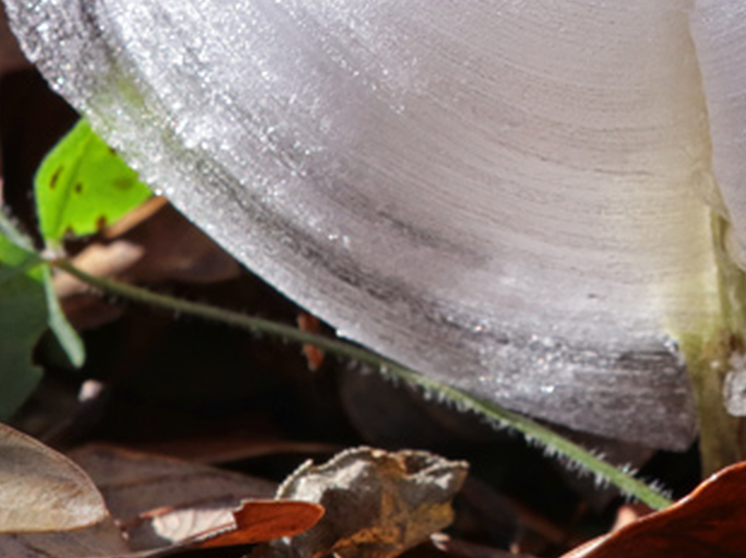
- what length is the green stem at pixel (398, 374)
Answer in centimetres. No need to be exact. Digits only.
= 5
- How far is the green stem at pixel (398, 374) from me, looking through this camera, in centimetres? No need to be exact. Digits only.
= 19
